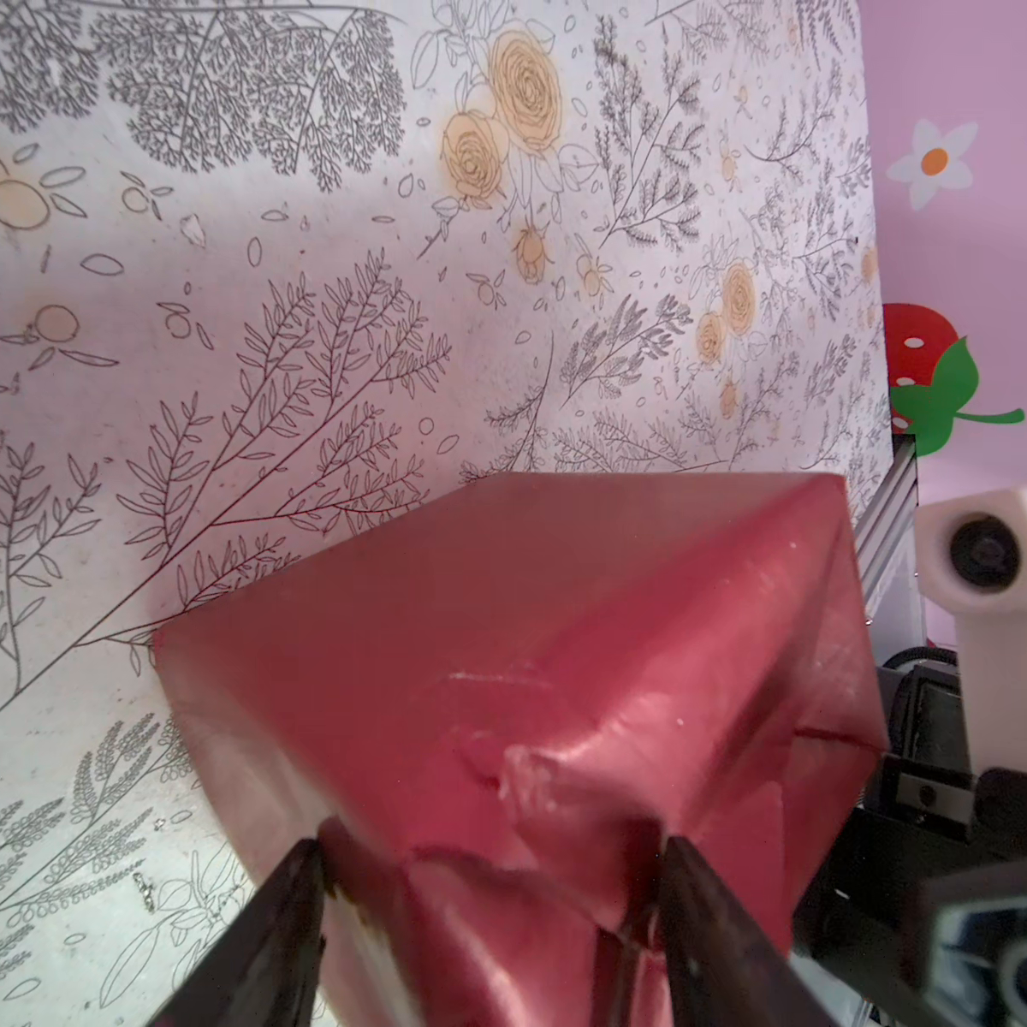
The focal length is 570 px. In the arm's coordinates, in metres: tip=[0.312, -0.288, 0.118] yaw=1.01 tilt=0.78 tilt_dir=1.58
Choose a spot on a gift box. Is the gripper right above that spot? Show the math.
Gift box: at (566, 672)
Where the gripper would land: (488, 872)
Offset right in the picture ≈ 0.004 m
Offset up in the picture ≈ 0.033 m
Picture right, in the arm's axes = (cos(yaw), sin(yaw)) = (cos(1.01), sin(1.01)) = (0.532, 0.847)
Picture up, in the arm's axes = (-sin(yaw), cos(yaw)) = (-0.847, 0.532)
Move = offset right × picture right + offset up × picture up = 0.004 × (0.532, 0.847) + 0.033 × (-0.847, 0.532) = (-0.026, 0.021) m
Target = tip + move = (0.312, -0.288) + (-0.026, 0.021) = (0.286, -0.267) m
Distance to move = √((-0.026)² + 0.021²) = 0.033 m
Lined up (within 0.02 m)? 0.033 ≥ 0.02, so no
